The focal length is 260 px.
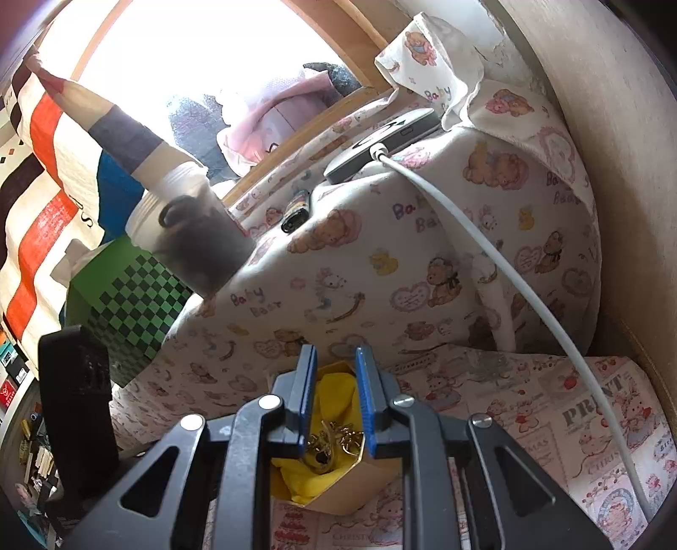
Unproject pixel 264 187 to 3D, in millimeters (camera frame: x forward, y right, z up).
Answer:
(248, -76, 102)

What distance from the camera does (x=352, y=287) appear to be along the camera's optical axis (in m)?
0.17

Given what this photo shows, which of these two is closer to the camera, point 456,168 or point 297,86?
point 456,168

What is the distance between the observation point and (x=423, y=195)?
0.13 m

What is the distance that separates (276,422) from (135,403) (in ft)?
1.66

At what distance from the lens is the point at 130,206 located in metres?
0.22

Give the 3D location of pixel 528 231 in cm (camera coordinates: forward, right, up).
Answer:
(14.1, 13.2, 3.7)

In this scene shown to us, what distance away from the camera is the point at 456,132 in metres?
0.12

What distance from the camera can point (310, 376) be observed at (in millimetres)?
96

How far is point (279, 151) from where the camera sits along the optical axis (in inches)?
10.71

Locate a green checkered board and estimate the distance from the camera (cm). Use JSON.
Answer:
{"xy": [130, 296], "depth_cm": 22.8}

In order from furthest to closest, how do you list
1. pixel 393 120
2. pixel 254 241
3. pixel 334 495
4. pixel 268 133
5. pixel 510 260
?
pixel 268 133 → pixel 254 241 → pixel 393 120 → pixel 510 260 → pixel 334 495

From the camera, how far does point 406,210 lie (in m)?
0.14

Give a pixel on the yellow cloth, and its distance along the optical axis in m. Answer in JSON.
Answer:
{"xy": [334, 391], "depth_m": 0.189}

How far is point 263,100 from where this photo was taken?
265 millimetres

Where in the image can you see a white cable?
(486, 250)

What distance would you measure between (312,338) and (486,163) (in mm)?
180

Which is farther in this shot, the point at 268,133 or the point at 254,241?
the point at 268,133

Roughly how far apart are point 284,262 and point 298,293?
0.02 meters

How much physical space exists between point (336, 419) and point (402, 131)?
0.695 feet
